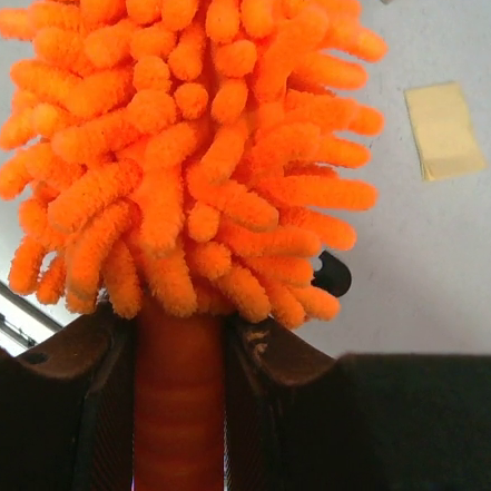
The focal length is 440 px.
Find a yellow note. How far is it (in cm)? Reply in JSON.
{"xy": [442, 128], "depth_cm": 35.4}
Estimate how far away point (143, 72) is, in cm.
9.2
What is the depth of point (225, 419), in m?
0.102
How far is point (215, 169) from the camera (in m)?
0.091
